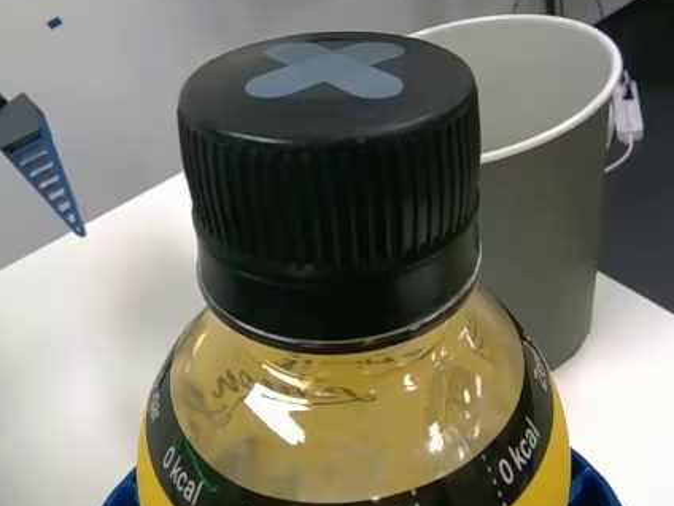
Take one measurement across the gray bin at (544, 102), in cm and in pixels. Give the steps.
Actual size ~ 24.6 cm
Opposite edges: (510, 16), (590, 319)
Apparent size = sqrt((590 - 510)**2 + (319 - 16)**2) = 313 px
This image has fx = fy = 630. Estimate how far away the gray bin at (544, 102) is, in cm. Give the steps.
Distance = focal length * actual size / apparent size = 630 * 24.6 / 313 = 49.5 cm
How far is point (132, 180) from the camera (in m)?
1.747
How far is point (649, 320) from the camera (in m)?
0.509
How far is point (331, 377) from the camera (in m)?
0.083
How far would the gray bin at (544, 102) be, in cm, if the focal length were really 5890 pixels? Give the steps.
Distance = focal length * actual size / apparent size = 5890 * 24.6 / 313 = 462.9 cm
